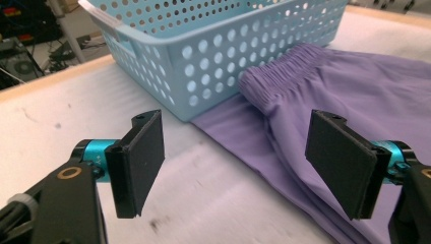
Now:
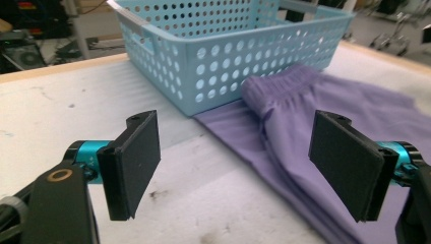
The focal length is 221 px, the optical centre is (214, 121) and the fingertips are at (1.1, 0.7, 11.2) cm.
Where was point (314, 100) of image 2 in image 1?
[323, 85]
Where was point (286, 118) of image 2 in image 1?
[293, 112]
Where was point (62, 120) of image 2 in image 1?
[49, 145]
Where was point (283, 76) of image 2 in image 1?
[284, 62]
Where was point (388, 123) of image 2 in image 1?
[413, 101]
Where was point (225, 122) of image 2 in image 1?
[225, 124]
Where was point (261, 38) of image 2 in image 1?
[255, 21]
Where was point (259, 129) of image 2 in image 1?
[265, 127]
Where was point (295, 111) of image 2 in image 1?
[303, 101]
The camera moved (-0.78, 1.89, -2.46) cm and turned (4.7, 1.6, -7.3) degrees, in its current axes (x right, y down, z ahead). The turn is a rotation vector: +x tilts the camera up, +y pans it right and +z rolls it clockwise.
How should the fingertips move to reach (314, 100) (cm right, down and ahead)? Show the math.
Match in image 1: (323, 85)
Lens distortion: small
Without the rotation = (323, 85) rotated by (-4.7, -1.6, 7.3) degrees = (317, 117)
Parallax in y = 117 - 100 = 17 px
Pixels from centre = 117 - 121 = -4 px
Depth = (focal length * move down - pixels from centre * move ahead) / parallax = (221 * 1.89 - (-4) * (-2.46)) / 17 = (417.69 - 9.84) / 17 = 407.85 / 17 = 24.0 cm
Right of the camera = (x - centre x) * depth / focal length = (314 - 214) * 24.0 / 221 = 10.9 cm
Down from the camera = (y - centre y) * depth / focal length = (100 - 121) * 24.0 / 221 = -2.3 cm
Offset = (right, down, depth) - fingertips = (10.9, -2.3, 24.0) - (1.1, 0.7, 11.2) = (9.8, -3.0, 12.8) cm
Between the fingers? no
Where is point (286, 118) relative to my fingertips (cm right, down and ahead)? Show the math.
Match in image 1: (293, 112)
Lens distortion: small
Without the rotation = (293, 112) rotated by (-4.7, -1.6, 7.3) degrees = (286, 140)
Parallax in y = 140 - 118 = 22 px
Pixels from centre = 140 - 121 = 19 px
Depth = (focal length * move down - pixels from centre * move ahead) / parallax = (221 * 1.89 - 19 * (-2.46)) / 22 = (417.69 - (-46.74)) / 22 = 464.43 / 22 = 21.1 cm
Right of the camera = (x - centre x) * depth / focal length = (286 - 214) * 21.1 / 221 = 6.9 cm
Down from the camera = (y - centre y) * depth / focal length = (118 - 121) * 21.1 / 221 = -0.3 cm
Offset = (right, down, depth) - fingertips = (6.9, -0.3, 21.1) - (1.1, 0.7, 11.2) = (5.8, -1.0, 9.9) cm
Between the fingers? no
